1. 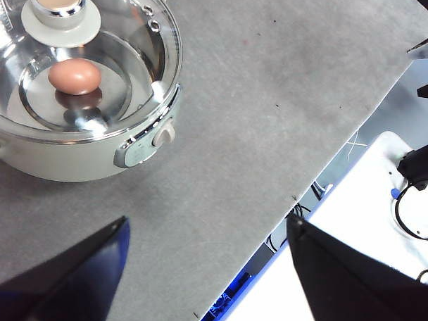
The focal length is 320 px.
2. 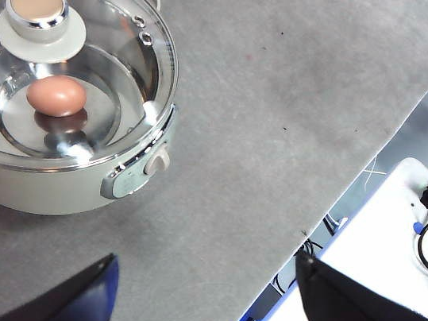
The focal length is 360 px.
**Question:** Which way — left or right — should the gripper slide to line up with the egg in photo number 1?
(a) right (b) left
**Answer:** b

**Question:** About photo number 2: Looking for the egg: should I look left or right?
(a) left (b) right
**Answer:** a

